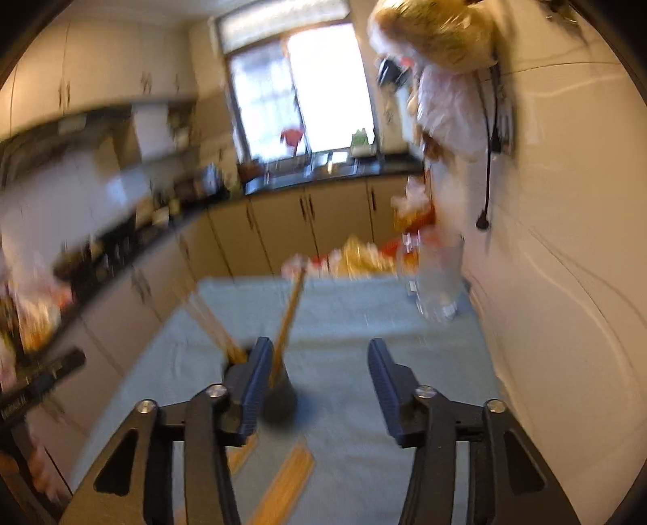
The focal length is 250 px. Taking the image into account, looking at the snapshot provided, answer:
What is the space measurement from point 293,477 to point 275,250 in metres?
1.51

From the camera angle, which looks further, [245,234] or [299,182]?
[245,234]

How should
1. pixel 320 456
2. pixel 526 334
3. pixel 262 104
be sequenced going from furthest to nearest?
pixel 262 104 > pixel 526 334 > pixel 320 456

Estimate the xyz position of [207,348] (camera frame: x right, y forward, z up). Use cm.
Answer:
(-22.9, 46.2, -14.4)

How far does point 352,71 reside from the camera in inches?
54.79

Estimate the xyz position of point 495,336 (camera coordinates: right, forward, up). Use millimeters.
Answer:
(444, 497, -146)

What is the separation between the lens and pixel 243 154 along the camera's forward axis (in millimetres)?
1876

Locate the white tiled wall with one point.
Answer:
[558,242]

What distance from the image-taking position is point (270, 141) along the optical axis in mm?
1849

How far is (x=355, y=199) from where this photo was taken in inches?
53.54

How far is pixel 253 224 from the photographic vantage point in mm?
1569

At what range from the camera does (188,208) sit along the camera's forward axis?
156.0 centimetres

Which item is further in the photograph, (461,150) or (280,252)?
(280,252)

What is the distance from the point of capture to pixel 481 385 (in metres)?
0.28

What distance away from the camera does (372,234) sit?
1.46 meters

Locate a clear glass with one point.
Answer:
(439, 283)

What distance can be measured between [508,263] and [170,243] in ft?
4.99

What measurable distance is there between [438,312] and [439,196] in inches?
29.79

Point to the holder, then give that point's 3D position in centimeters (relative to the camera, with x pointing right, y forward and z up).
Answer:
[279, 398], at (-4.9, 28.4, -15.1)

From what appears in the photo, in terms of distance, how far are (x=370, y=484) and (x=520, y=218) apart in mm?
509
